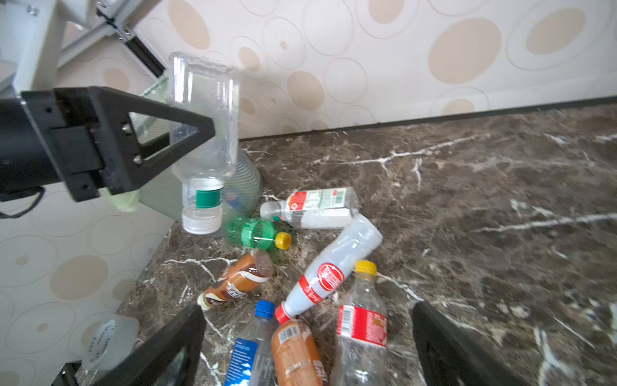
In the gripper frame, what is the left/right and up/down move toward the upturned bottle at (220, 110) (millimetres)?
Left: 80 millimetres / up: 62 millimetres.
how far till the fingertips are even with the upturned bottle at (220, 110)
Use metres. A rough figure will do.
Approximately 0.14 metres.
